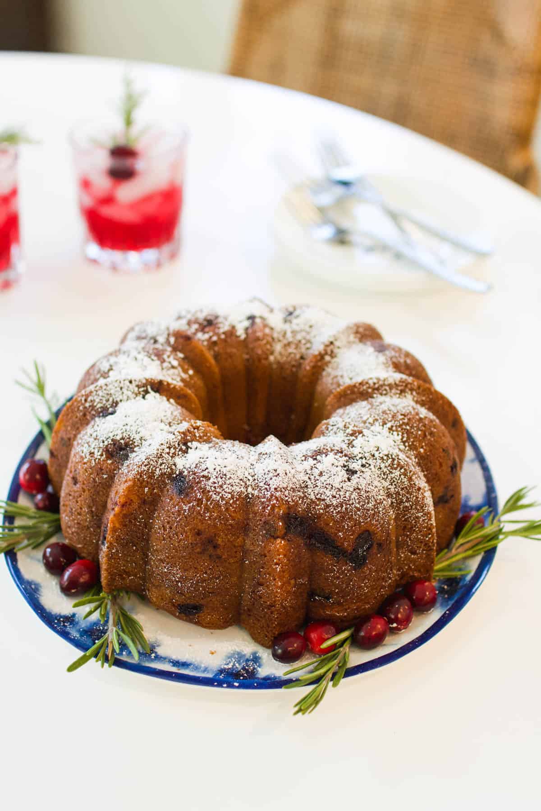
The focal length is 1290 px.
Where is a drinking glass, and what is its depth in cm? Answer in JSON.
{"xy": [130, 195], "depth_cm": 96.9}
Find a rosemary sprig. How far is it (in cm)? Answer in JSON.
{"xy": [322, 672], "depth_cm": 66.6}
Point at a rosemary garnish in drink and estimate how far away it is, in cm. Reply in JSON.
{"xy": [130, 109], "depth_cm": 96.5}
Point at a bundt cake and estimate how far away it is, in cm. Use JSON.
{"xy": [257, 468], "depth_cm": 69.9}
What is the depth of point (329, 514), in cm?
68.5
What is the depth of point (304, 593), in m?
0.696
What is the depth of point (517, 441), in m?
0.876
